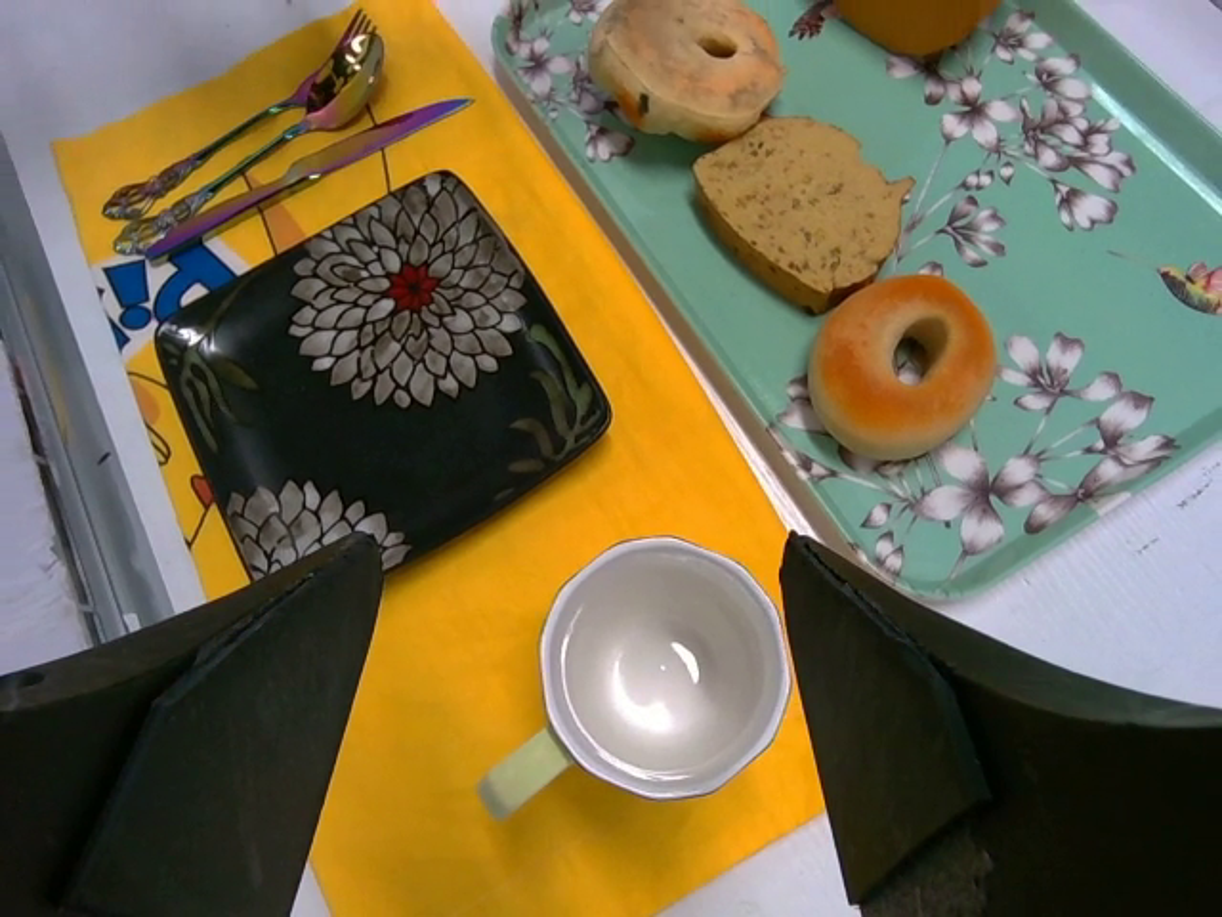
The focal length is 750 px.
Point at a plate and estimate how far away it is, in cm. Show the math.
Position in the image: (388, 383)
Edge pixels: (209, 482), (545, 297)
Size in pixels = sqrt((545 - 209)**2 + (482 - 297)**2) = 384 px
True size ~ 19.6 cm
Distance from the camera = focal length * true size / size in pixels = 750 * 19.6 / 384 = 38.3 cm
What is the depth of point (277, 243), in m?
0.44
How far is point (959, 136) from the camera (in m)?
0.43
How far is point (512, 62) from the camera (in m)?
0.47
